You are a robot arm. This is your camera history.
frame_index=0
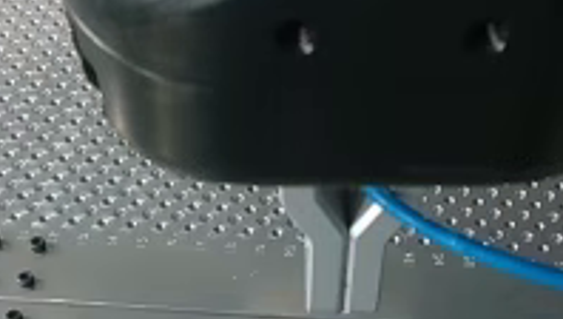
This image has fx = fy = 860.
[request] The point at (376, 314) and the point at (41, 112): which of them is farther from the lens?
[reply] point at (41, 112)
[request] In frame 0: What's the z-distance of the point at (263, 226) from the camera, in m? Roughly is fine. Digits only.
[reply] 0.59
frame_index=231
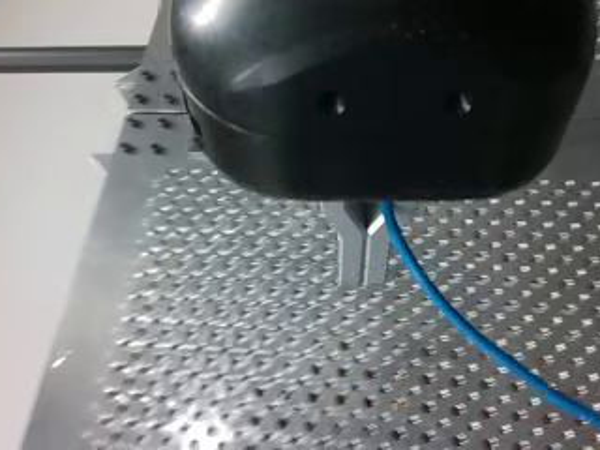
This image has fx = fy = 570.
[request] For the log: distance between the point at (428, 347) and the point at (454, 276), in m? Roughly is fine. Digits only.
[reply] 0.06
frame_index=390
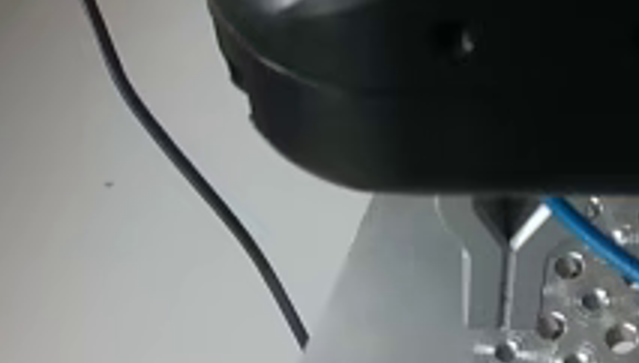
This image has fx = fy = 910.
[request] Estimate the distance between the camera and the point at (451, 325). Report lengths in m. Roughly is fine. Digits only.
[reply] 0.26
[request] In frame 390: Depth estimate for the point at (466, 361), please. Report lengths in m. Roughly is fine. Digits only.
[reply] 0.25
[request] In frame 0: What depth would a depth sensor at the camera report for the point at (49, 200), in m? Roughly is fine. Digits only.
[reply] 0.60
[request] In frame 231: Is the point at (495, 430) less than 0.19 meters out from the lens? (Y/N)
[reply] N.
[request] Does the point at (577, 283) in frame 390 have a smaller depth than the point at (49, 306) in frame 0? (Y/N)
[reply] Y.
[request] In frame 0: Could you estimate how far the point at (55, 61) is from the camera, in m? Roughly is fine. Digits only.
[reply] 0.71
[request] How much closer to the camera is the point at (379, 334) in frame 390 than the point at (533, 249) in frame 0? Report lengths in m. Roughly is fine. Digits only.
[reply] 0.31
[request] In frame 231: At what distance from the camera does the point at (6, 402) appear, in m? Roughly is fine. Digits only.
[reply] 0.46
